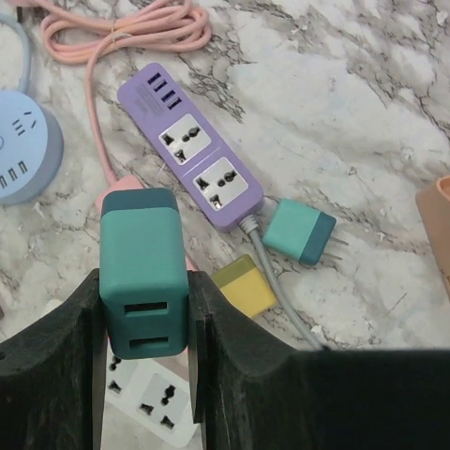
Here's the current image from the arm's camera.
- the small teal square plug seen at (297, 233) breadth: 0.045 m
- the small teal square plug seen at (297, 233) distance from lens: 0.314 m
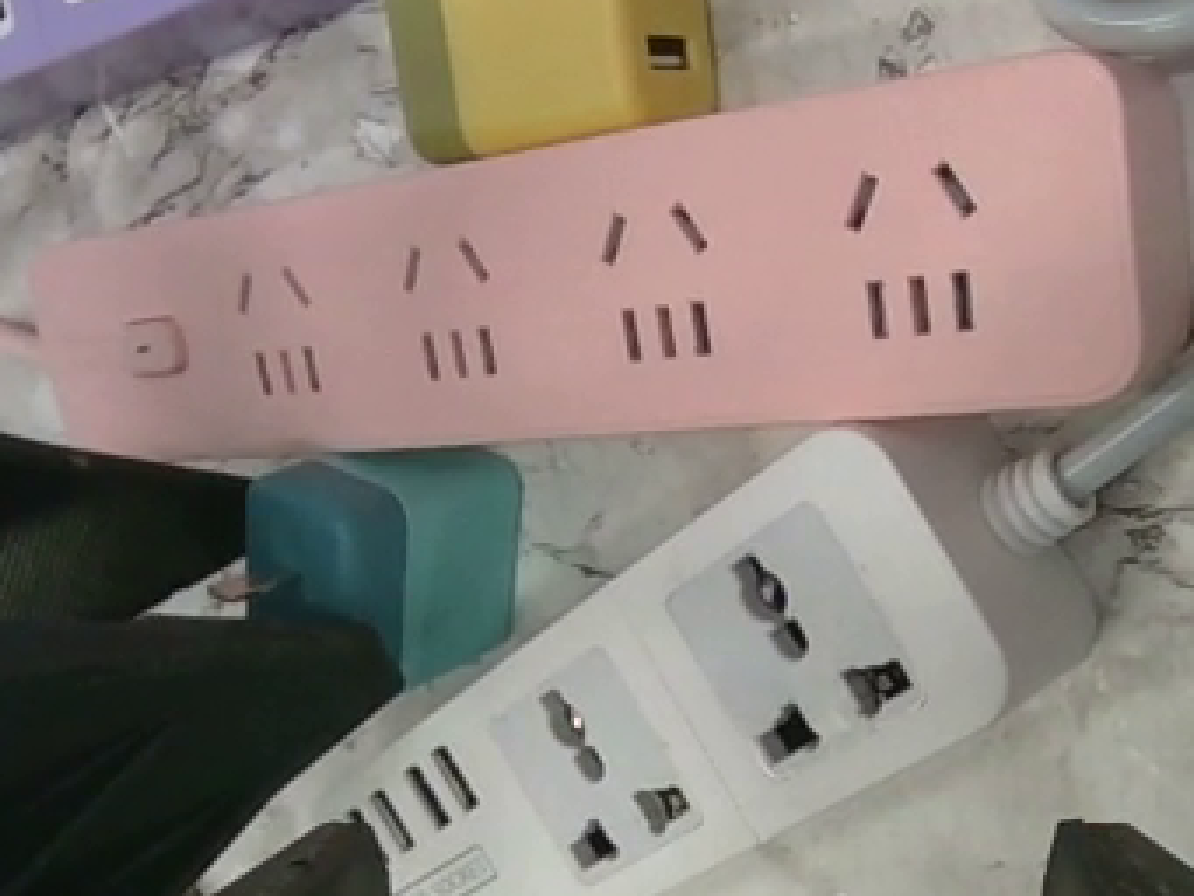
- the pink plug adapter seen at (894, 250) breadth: 0.042 m
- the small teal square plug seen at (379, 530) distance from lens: 0.257 m
